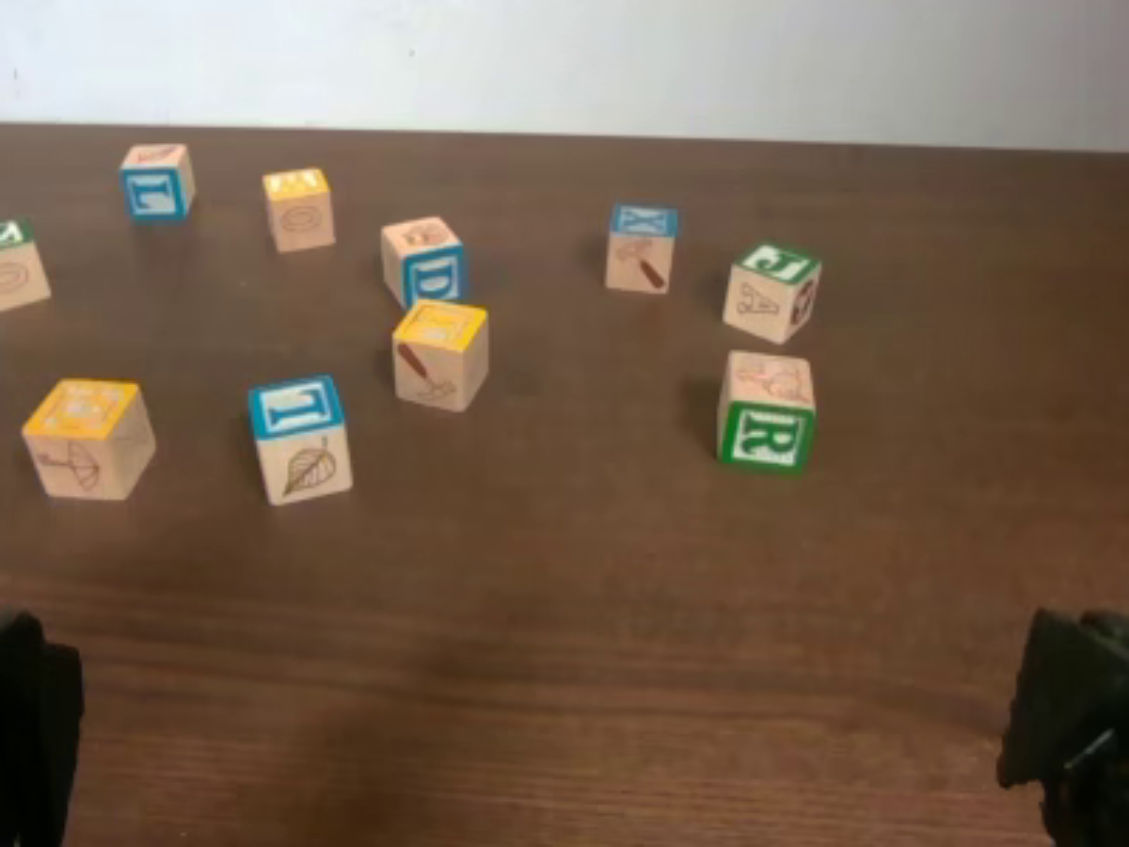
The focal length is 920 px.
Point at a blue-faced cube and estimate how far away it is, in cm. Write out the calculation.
Location: (424, 252)
Edges: (385, 266), (464, 257)
Apparent size = √((464 − 385)² + (266 − 257)²) = 80 px
Actual size ≈ 3.7 cm
Distance = focal length × actual size ÷ apparent size = 920 × 3.7 ÷ 80 = 42.5 cm
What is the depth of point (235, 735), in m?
0.250
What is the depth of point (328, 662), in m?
0.270
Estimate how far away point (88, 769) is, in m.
0.242
